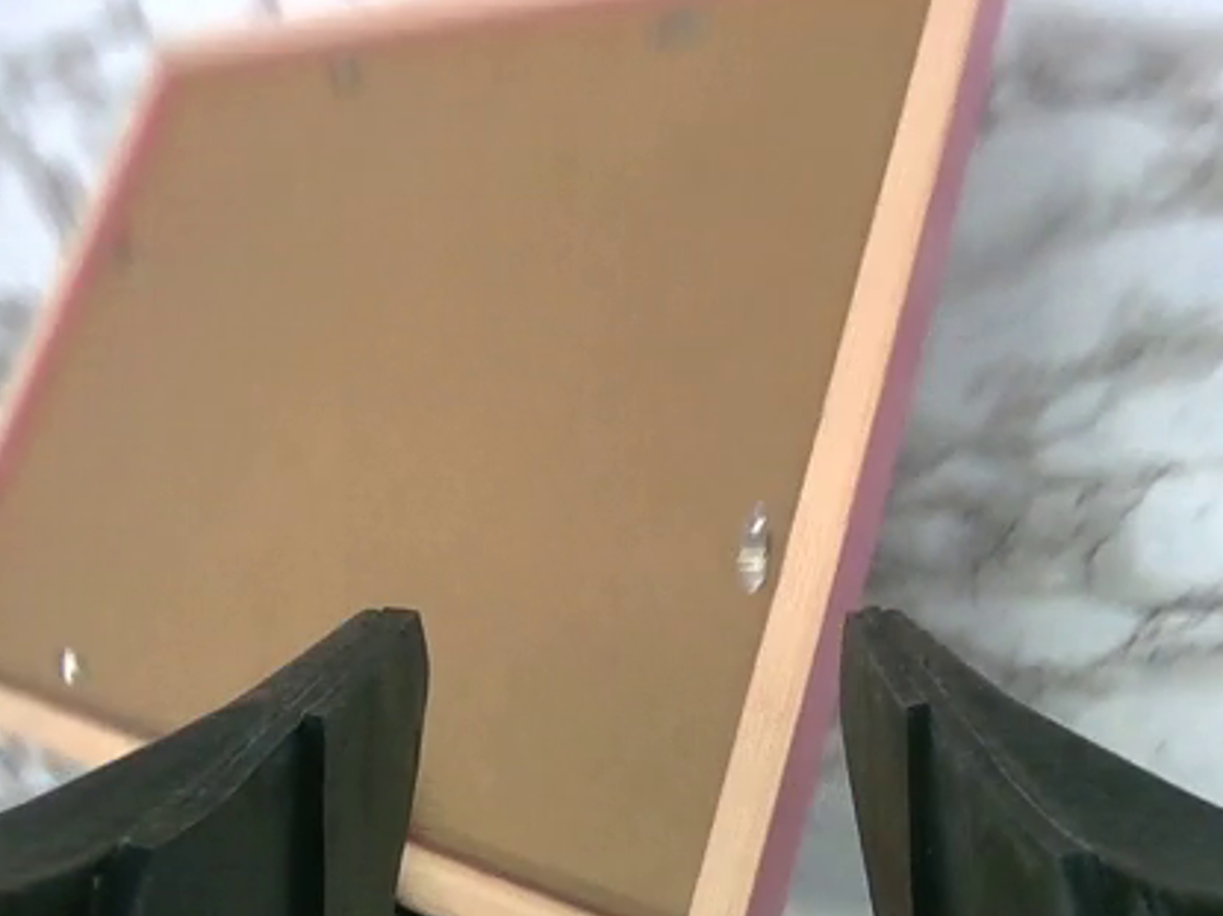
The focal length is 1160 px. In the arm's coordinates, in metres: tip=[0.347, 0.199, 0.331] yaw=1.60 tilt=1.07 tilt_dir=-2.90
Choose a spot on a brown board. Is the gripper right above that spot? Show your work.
Brown board: at (452, 307)
Going straight down, the gripper lands at: (960, 655)
Gap right in the picture ≈ -0.162 m
Gap up in the picture ≈ 0.129 m
Picture right, in the arm's axes = (cos(yaw), sin(yaw)) = (cos(1.60), sin(1.60)) = (-0.029, 1.000)
Picture up, in the arm's axes = (-sin(yaw), cos(yaw)) = (-1.000, -0.029)
Move = gap right · picture right + gap up · picture up = -0.162 · (-0.029, 1.000) + 0.129 · (-1.000, -0.029) = (-0.124, -0.166) m
Target = tip + move = (0.347, 0.199) + (-0.124, -0.166) = (0.223, 0.033) m
Length of the move = √((-0.124)² + (-0.166)²) = 0.207 m
Lined up (within 0.02 m)? 0.207 ≥ 0.02, so no
